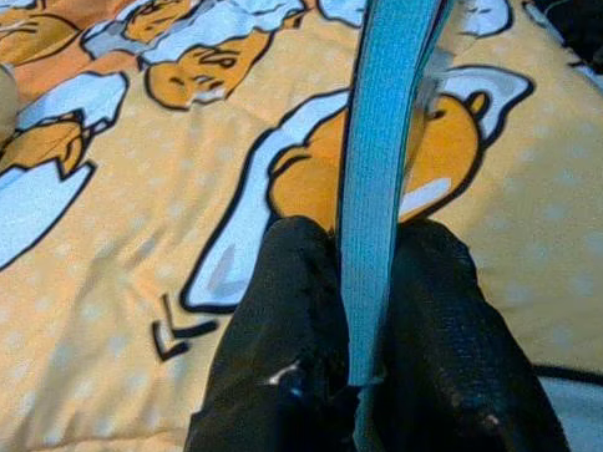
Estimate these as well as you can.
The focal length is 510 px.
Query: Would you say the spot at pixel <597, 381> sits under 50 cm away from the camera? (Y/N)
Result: Y
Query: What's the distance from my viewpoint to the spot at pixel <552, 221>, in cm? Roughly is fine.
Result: 27
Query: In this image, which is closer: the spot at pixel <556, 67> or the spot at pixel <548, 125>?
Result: spot at pixel <548, 125>
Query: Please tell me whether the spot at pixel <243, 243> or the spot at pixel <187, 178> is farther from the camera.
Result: spot at pixel <187, 178>
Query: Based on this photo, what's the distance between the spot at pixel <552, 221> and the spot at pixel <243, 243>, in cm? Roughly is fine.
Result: 17
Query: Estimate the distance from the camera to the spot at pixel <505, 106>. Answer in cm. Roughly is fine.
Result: 33
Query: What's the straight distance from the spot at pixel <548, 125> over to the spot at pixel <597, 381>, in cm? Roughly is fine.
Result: 16
